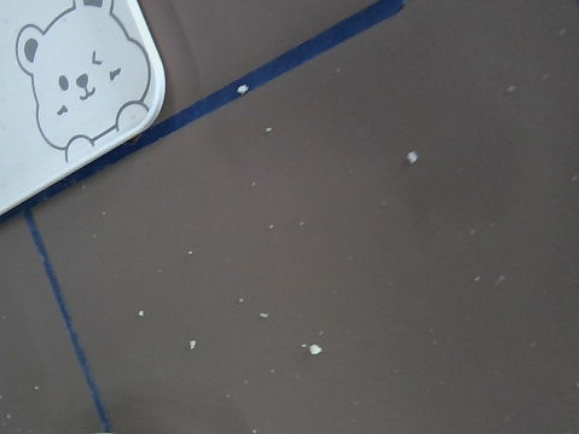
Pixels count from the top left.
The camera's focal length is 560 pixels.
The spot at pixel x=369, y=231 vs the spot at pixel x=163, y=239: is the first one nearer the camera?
yes
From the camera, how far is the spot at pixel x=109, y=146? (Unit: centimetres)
Maybe 36.7 centimetres.
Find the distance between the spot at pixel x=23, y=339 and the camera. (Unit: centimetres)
47.1 centimetres.
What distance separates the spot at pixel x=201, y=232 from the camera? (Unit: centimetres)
That's 36.0 centimetres.
